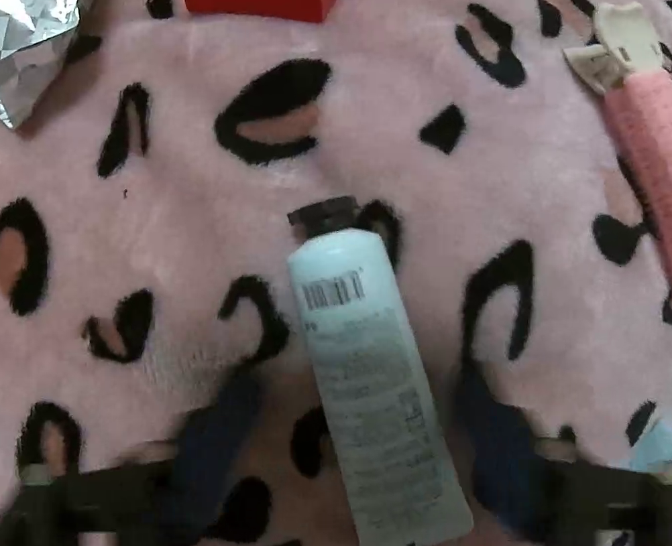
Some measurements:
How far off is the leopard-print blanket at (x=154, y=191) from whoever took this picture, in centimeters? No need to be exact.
10 centimeters
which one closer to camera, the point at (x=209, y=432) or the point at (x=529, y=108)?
The point at (x=209, y=432)
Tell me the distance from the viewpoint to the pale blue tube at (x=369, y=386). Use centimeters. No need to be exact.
10 centimeters
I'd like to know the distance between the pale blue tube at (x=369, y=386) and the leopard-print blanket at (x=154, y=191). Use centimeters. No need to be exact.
8 centimeters
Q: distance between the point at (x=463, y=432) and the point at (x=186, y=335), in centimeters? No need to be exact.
8 centimeters
